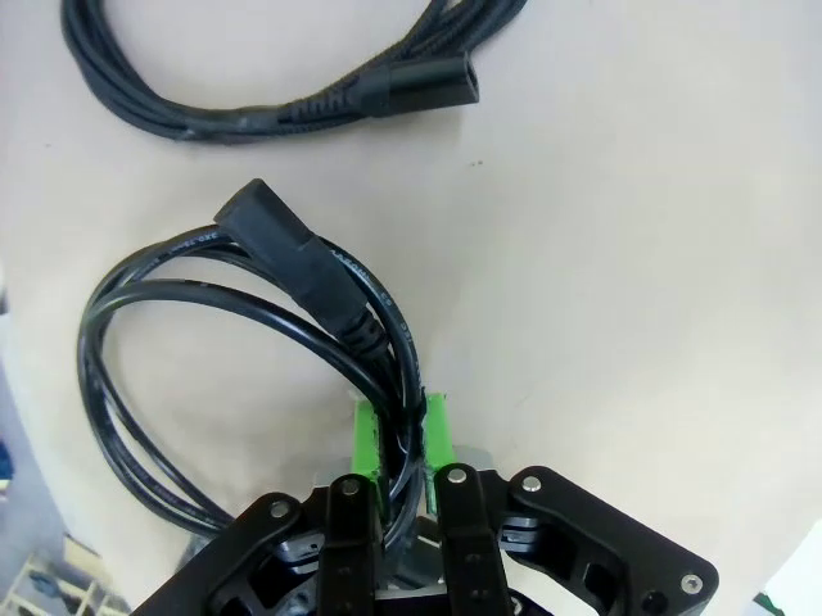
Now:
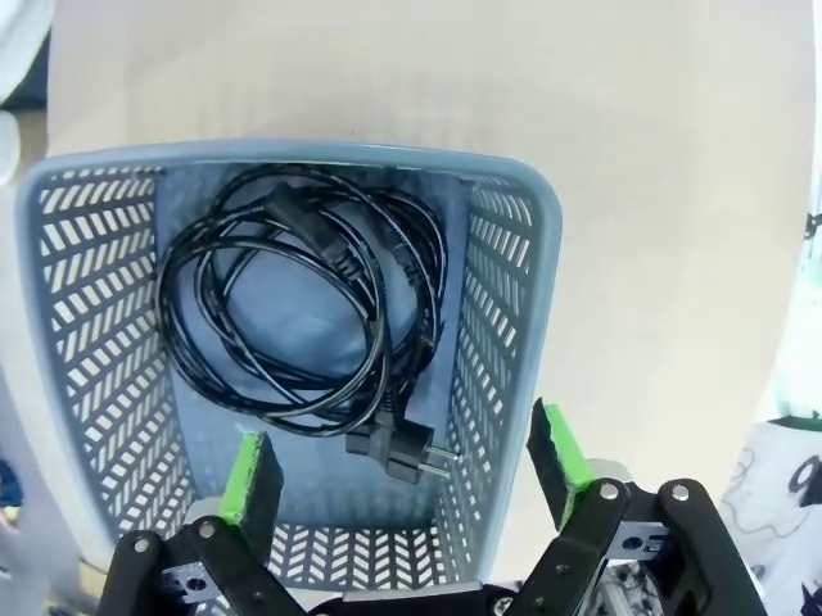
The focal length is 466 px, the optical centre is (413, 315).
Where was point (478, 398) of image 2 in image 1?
out of view
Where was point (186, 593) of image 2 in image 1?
on the gripper
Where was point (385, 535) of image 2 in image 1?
out of view
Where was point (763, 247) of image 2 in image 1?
[753, 569]
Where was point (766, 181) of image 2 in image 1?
[780, 531]
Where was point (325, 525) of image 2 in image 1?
out of view
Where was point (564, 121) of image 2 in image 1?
hidden
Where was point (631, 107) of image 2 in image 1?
[683, 518]
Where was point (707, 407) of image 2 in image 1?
out of view
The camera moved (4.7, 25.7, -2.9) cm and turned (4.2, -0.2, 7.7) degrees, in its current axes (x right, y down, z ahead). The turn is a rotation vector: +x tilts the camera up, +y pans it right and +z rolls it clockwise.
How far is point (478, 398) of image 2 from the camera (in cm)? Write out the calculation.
In image 1: out of view, so can't triangulate
Depth ~ 24.6 cm
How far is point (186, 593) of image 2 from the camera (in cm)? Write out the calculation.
In image 1: it moves with the camera, so can't triangulate
Depth ~ 8.6 cm
